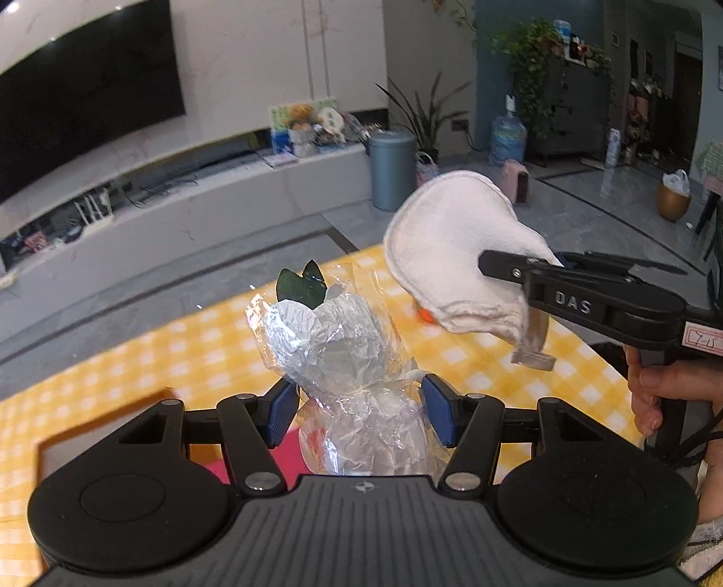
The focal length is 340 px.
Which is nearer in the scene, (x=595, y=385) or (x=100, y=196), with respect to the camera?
(x=595, y=385)

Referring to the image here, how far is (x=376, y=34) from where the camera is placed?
1.600m

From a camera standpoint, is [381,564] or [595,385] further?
[595,385]

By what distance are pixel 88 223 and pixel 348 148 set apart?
1.485 m

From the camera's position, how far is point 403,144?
5.172ft

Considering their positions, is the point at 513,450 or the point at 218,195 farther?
the point at 218,195

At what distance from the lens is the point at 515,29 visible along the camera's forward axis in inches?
73.86

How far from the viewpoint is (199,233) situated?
1.555 metres

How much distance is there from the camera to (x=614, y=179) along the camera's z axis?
2.311m

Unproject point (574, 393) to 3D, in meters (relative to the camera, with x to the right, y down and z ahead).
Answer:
(0.281, 0.130, 0.373)

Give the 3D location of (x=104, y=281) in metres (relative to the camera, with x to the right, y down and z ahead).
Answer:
(-1.319, -0.072, 1.394)

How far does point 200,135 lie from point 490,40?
2104 mm

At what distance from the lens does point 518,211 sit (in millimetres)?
1737

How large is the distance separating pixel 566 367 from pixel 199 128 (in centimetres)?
184.1

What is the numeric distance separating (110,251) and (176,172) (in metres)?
0.551

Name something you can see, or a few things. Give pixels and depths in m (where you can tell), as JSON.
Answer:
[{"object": "counter", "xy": [171, 343], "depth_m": 0.496}, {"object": "wooden tray", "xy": [66, 439]}]

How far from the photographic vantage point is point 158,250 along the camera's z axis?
1485 mm

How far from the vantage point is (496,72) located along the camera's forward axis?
206.6cm
